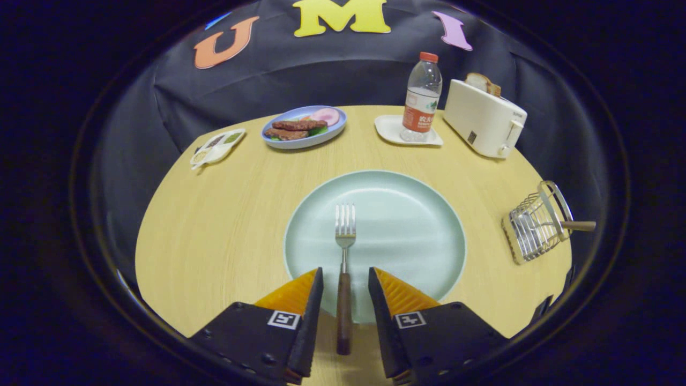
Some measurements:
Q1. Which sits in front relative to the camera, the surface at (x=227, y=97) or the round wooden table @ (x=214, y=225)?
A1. the round wooden table @ (x=214, y=225)

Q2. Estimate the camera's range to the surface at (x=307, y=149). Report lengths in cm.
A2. 32.6 cm

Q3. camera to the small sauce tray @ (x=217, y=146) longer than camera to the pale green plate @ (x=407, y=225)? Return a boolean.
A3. true

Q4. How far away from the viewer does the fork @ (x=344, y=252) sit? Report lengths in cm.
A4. 17.9 cm

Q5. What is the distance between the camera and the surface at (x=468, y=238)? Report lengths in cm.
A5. 18.8 cm

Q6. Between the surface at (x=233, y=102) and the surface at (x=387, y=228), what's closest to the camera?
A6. the surface at (x=387, y=228)

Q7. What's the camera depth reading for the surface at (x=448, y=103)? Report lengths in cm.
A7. 35.1 cm

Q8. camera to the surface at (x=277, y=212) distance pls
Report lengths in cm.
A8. 23.1 cm

